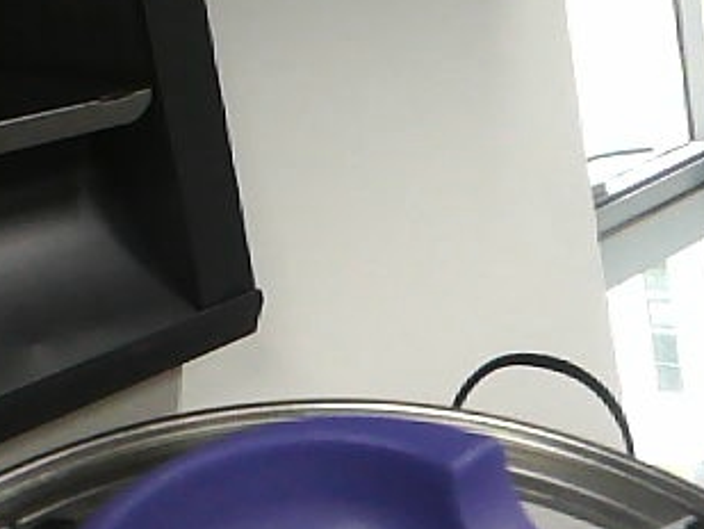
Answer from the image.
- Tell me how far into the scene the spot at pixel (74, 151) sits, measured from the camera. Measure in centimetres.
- Around 50.9 centimetres
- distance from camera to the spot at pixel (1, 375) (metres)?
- Around 0.470 metres
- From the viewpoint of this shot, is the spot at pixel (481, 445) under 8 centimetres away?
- No
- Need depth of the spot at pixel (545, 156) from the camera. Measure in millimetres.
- Around 811 millimetres
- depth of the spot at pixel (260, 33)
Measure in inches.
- Around 24.1 inches
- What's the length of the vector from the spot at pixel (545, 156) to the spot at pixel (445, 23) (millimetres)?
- Around 143 millimetres
